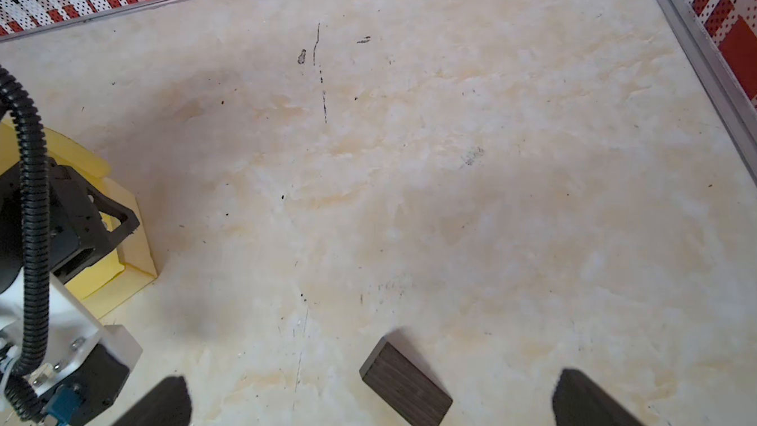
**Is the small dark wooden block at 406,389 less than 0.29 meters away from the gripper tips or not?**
yes

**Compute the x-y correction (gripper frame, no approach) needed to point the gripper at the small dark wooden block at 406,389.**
0.029 meters to the right, 0.148 meters down

